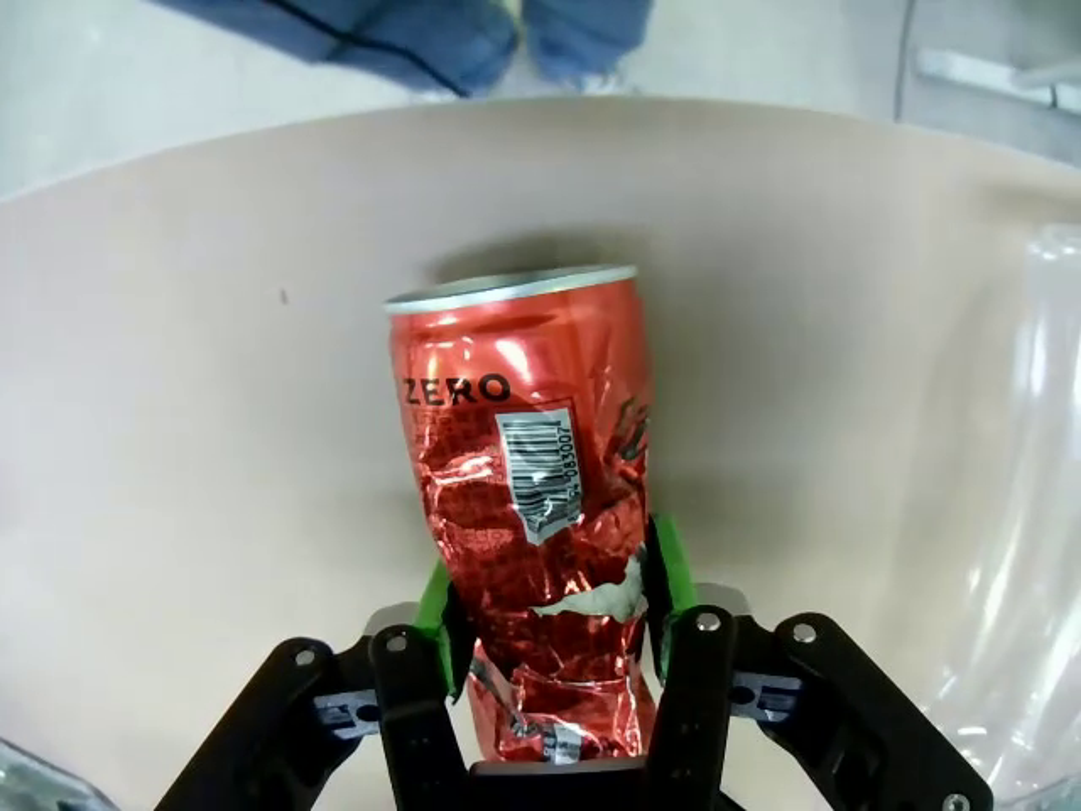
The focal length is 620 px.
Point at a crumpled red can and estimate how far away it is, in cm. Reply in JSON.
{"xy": [532, 490], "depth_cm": 11.1}
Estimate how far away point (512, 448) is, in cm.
10.9
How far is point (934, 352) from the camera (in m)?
0.14
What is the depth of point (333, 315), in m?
0.15
